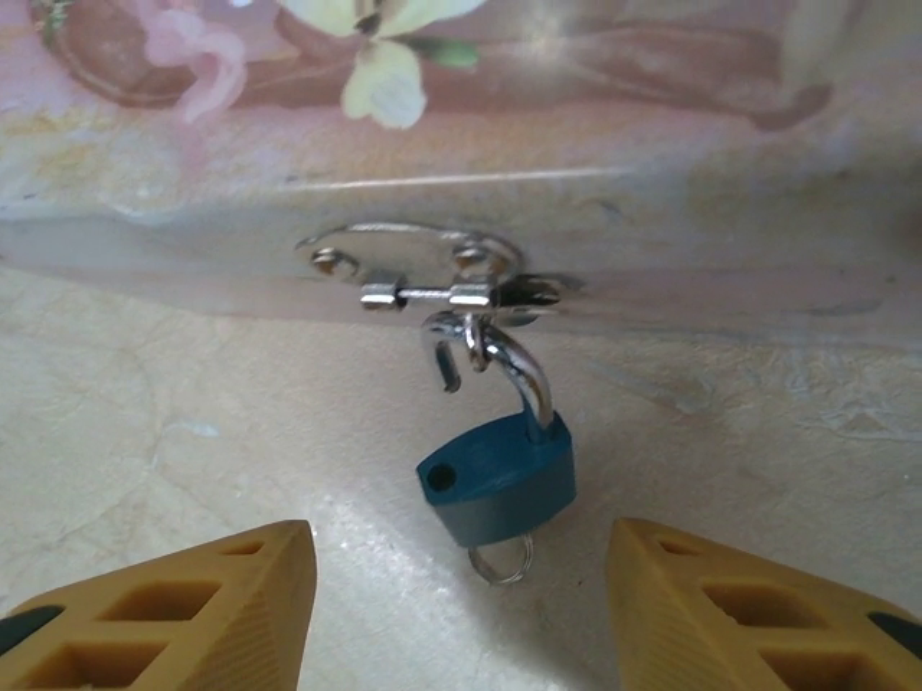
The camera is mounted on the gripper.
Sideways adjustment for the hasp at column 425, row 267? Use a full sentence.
Centering the tool tip on the hasp at column 425, row 267 calls for a sideways translation of 4 millimeters left.
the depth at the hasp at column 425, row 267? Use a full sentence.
Looking through the camera, the hasp at column 425, row 267 is about 57 millimeters away.
